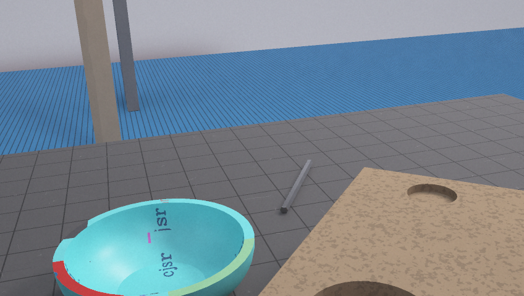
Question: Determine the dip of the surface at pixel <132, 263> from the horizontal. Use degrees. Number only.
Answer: 28

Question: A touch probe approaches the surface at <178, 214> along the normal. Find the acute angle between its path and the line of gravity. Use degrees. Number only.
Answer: 77

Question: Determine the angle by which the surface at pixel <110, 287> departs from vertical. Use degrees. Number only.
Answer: 62

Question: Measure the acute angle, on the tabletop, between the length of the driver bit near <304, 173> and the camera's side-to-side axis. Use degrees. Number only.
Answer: 74

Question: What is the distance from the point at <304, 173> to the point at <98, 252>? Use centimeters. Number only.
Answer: 16

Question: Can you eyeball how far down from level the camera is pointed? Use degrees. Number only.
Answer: 20

